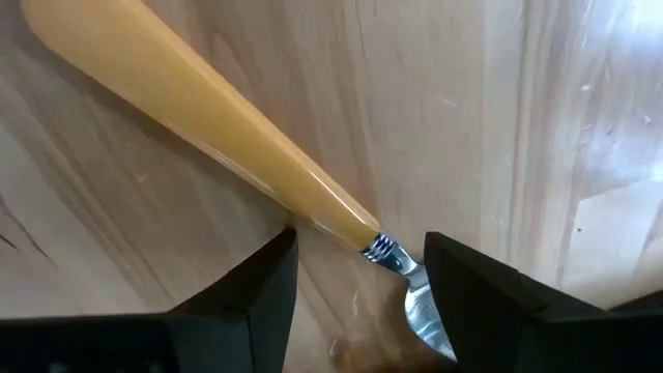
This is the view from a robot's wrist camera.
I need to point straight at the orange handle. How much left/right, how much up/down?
5.6 cm left, 6.1 cm up
